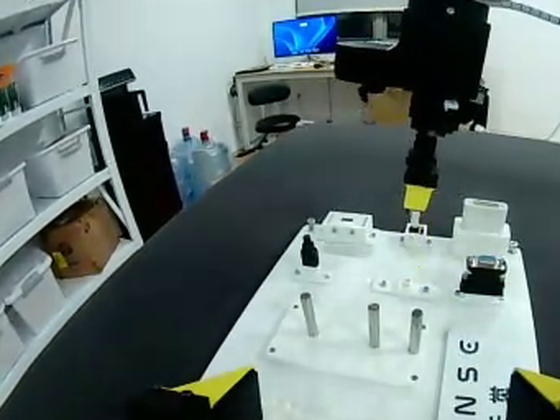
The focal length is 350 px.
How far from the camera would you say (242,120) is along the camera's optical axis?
288.6cm

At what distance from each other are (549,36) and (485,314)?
3.08 m

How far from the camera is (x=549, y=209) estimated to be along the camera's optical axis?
1.238 ft

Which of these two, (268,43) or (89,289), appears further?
(268,43)

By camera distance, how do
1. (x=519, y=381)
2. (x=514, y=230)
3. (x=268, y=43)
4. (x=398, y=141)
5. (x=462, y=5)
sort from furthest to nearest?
(x=268, y=43)
(x=398, y=141)
(x=514, y=230)
(x=462, y=5)
(x=519, y=381)

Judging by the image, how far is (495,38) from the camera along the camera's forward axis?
2.26 m

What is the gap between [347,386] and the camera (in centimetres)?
21.4

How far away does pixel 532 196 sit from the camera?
416 millimetres

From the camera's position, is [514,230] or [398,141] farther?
[398,141]

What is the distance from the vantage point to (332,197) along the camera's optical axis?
491mm

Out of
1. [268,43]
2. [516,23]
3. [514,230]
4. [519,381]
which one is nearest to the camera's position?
[519,381]

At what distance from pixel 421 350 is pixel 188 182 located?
204.1cm

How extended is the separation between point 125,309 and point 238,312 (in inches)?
5.54

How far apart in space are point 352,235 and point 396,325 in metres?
0.13

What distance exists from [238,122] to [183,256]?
8.585ft

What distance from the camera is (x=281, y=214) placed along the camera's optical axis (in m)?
0.47

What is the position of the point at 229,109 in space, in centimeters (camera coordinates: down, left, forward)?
(-82.0, 45.0, 276.1)

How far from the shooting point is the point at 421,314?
0.21 metres

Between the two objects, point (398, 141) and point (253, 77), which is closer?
point (398, 141)

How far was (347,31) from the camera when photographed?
298.0 centimetres

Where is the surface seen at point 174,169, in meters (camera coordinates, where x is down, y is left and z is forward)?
(-0.253, 0.663, 2.081)

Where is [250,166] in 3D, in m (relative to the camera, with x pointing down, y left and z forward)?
(-0.083, 0.059, 0.667)

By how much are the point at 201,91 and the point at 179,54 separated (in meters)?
0.35
